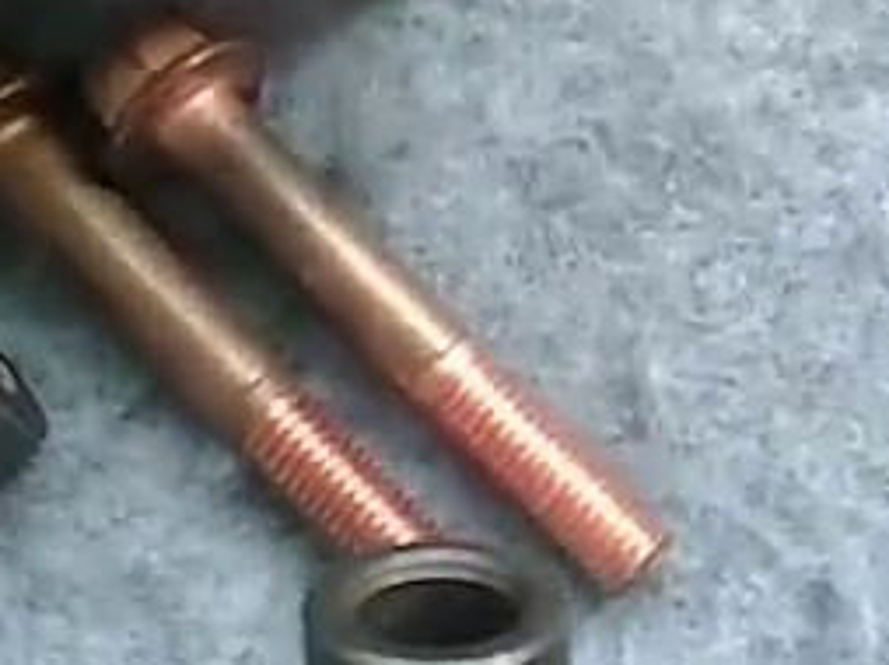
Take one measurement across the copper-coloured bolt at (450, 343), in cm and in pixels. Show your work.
Real size: about 7.1 cm
Edge pixels: (119, 52), (663, 530)
Size in the image = sqrt((663 - 119)^2 + (530 - 52)^2) = 724 px
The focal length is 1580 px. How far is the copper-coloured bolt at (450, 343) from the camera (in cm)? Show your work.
Distance from the camera = focal length * real size / size in the image = 1580 * 7.1 / 724 = 15.5 cm
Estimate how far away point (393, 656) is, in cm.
10.5
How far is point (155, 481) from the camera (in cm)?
16.4
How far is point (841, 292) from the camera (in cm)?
16.6
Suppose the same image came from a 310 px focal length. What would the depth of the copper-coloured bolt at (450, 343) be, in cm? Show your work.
Distance from the camera = focal length * real size / size in the image = 310 * 7.1 / 724 = 3.0 cm
